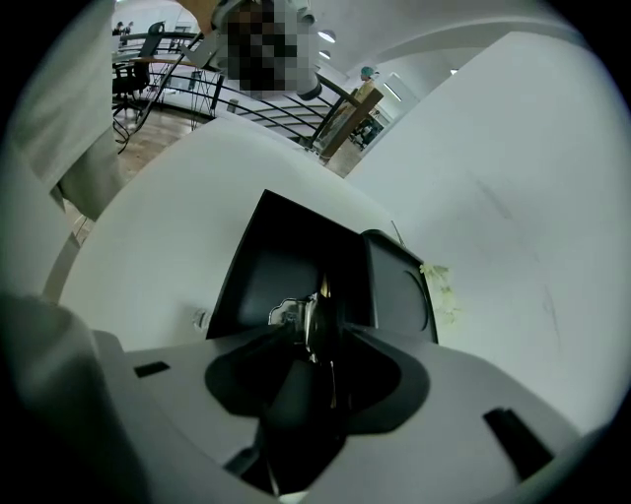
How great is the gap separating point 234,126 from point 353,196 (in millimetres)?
344

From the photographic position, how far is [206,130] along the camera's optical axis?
20.5 cm

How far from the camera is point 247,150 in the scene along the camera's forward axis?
0.791 ft

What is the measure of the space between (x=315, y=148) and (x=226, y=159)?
7.790ft

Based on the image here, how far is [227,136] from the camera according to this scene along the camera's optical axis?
22.8cm

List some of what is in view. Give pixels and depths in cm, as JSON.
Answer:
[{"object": "container", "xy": [261, 267], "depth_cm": 16.1}]

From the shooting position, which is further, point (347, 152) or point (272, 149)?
point (347, 152)

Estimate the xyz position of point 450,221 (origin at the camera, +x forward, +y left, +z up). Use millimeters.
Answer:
(339, -376, 85)

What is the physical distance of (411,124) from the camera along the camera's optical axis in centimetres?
55.8

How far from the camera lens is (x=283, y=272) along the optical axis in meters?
0.17

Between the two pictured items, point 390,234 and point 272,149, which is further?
point 390,234

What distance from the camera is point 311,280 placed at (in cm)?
18.7

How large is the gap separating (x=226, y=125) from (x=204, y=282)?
13.72 inches

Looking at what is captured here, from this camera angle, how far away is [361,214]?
0.36m

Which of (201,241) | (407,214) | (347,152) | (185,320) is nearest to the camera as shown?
(185,320)

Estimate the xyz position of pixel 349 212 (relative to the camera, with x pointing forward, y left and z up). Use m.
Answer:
(0.329, -0.072, 0.090)

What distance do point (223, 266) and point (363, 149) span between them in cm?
537.1

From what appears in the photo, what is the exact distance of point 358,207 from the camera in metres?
0.37
